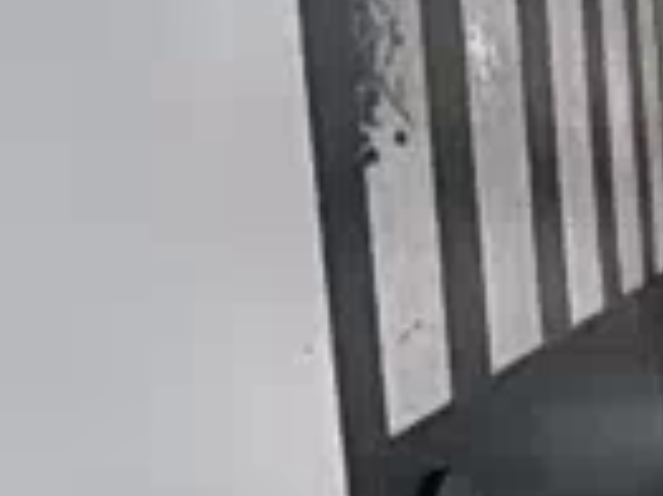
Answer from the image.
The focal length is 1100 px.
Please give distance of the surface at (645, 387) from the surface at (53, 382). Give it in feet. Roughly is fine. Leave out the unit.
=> 17
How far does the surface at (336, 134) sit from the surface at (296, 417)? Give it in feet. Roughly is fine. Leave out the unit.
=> 6
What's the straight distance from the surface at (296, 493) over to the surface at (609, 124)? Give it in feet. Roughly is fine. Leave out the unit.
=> 15
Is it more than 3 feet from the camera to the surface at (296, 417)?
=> No.
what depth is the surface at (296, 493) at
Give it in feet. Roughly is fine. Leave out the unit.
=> 2
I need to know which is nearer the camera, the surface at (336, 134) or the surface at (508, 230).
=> surface at (336, 134)
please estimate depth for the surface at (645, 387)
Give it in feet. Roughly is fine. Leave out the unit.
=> 17
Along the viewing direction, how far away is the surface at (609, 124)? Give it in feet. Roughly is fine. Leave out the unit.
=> 16
